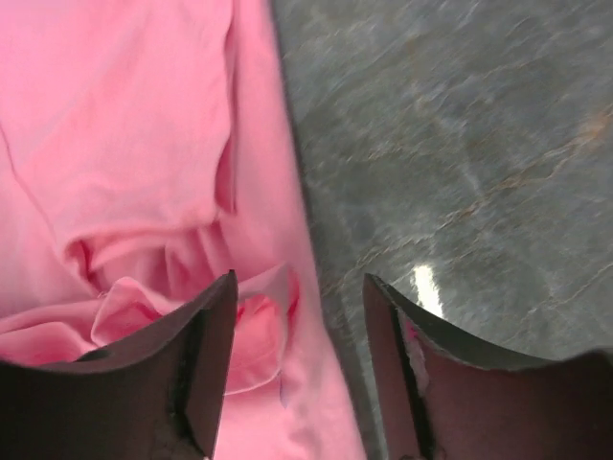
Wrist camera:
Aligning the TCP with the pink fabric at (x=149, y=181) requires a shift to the left.
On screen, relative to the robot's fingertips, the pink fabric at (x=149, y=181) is higher.
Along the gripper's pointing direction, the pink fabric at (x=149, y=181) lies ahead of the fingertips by 7 cm.
